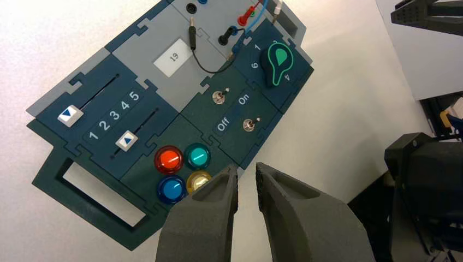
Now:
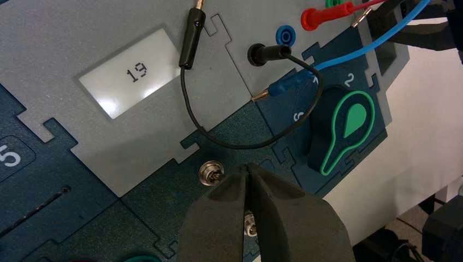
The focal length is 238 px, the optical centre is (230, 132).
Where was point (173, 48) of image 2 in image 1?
[186, 45]
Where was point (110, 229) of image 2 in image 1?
[178, 128]
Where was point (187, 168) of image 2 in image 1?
[206, 96]
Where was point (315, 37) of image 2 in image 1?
[248, 28]
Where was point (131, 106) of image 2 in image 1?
[175, 71]
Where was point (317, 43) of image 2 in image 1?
[250, 30]
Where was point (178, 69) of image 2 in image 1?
[191, 52]
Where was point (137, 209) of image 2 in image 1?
[188, 118]
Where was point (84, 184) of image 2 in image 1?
[163, 106]
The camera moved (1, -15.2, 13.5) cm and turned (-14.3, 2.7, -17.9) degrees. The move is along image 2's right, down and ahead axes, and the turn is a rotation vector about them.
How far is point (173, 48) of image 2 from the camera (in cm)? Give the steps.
In image 1: (186, 45)
Lens distortion: small
Without the rotation = (186, 45) rotated by (14.3, -2.7, 17.9) degrees = (211, -44)
Disparity in y = -44 - 48 = -92 px
Pixels from centre = -44 - 132 = -176 px
Depth = (focal length * move down - pixels from centre * move ahead) / disparity = (238 * (-15.2) - (-176) * 13.5) / (-92) = (-3617.6 - (-2376)) / (-92) = -1241.6 / (-92) = 13.5 cm
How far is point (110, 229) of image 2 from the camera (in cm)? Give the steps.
In image 1: (178, 128)
Lens distortion: small
Without the rotation = (178, 128) rotated by (14.3, -2.7, 17.9) degrees = (177, 49)
Disparity in y = 49 - 229 = -180 px
Pixels from centre = 49 - 132 = -83 px
Depth = (focal length * move down - pixels from centre * move ahead) / disparity = (238 * (-15.2) - (-83) * 13.5) / (-180) = (-3617.6 - (-1120.5)) / (-180) = -2497.1 / (-180) = 13.9 cm
